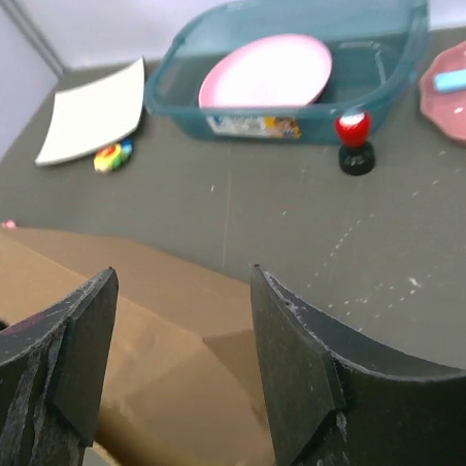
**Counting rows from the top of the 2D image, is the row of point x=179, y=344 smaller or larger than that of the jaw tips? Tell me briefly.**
The row number is larger for point x=179, y=344.

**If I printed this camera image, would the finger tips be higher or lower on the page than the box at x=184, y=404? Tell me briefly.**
The finger tips are higher in the camera image.

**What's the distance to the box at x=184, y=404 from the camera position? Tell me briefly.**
Close to 6.8 inches.

